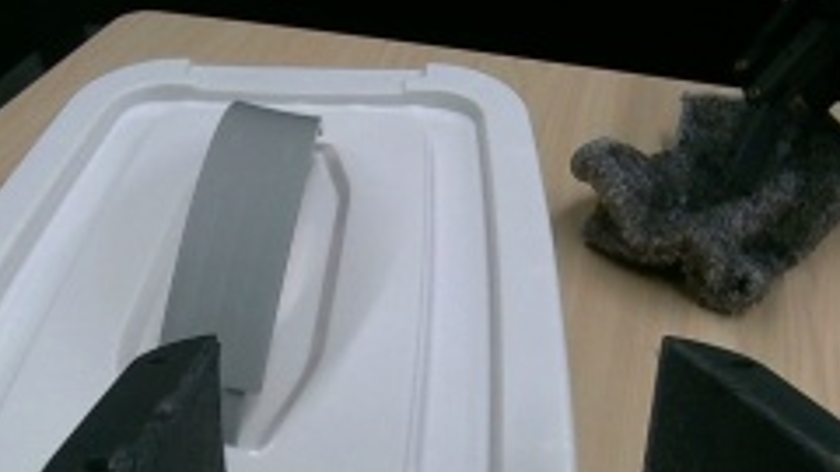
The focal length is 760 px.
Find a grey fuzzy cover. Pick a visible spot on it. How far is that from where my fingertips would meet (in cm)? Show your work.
Where the fingertips would meet: pixel (438, 352), depth ≈ 11.2 cm
Grey fuzzy cover: pixel (722, 239), depth ≈ 36.1 cm
Forward = object depth − fingertip depth = 36.1 − 11.2 = 24.9 cm
Right of the fingertips ≈ 15.7 cm
Down from the fingertips ≈ -5.0 cm
Straight-line distance = √(forward² + right² + down²) = √(24.9² + 15.7² + (-5.0)²) = 29.9 cm
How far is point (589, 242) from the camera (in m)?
0.424
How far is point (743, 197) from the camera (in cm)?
37.5
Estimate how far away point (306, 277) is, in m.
0.210
